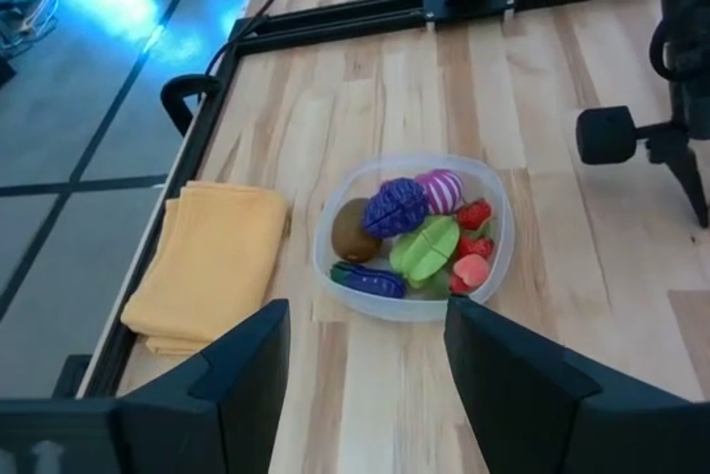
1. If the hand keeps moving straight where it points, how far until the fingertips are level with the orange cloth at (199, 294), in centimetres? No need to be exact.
28
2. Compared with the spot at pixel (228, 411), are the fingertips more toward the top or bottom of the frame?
top
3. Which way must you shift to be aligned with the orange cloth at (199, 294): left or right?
left
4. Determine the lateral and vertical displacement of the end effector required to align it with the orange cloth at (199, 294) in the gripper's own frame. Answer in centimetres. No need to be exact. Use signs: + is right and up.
-13, -14
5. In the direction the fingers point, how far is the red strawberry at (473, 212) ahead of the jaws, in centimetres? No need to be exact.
28
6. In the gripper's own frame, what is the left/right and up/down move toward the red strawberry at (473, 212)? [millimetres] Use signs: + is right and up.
+126, -54
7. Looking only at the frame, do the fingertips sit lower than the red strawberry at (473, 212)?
yes
